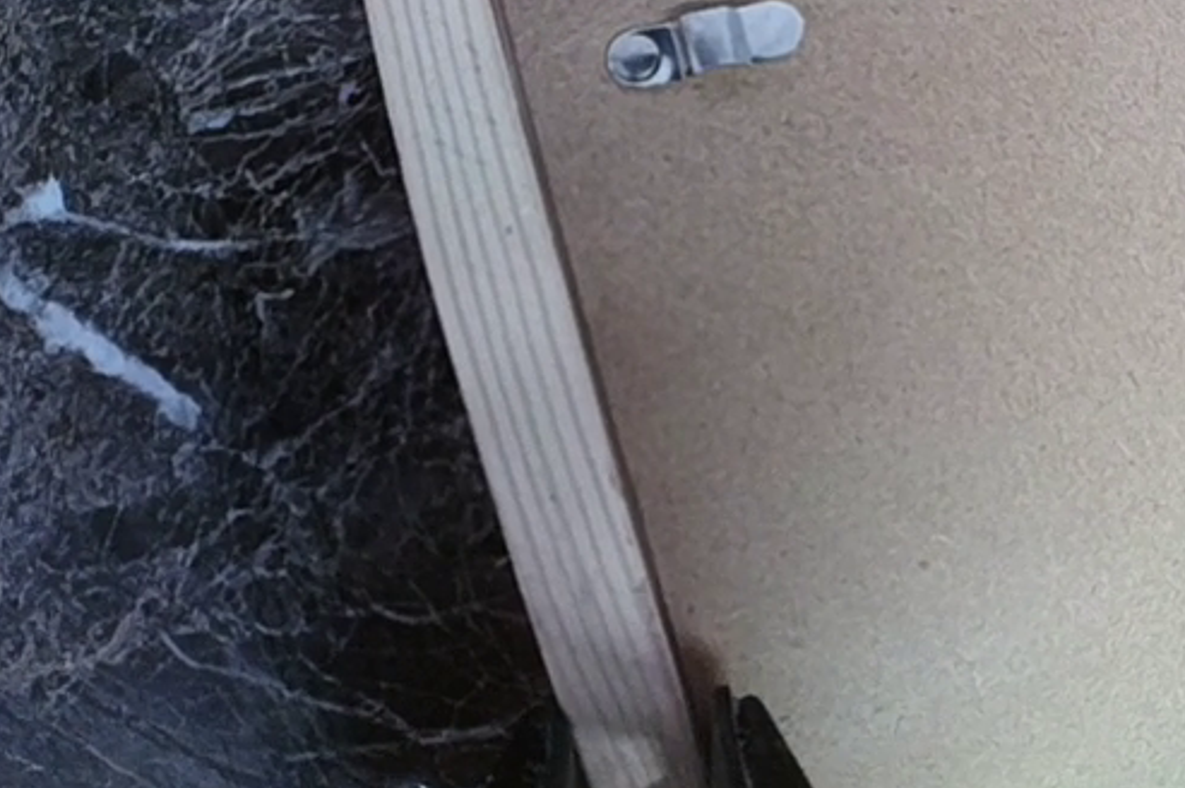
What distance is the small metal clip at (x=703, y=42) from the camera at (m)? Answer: The depth is 0.103 m.
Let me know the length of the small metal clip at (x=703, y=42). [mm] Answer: around 26 mm
